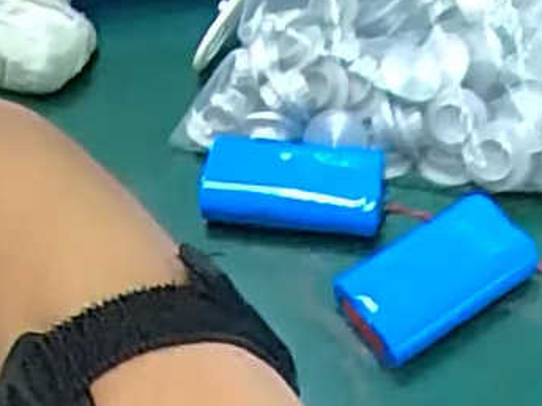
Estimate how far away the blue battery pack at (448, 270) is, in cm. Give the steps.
Endpoints: (355, 331), (513, 222)
Real size ≈ 6.8 cm
Size in the image = √((513 − 355)² + (331 − 222)²) = 192 px
Focal length ≈ 950 px
Depth = focal length × real size ÷ size in the image = 950 × 6.8 ÷ 192 = 33.6 cm
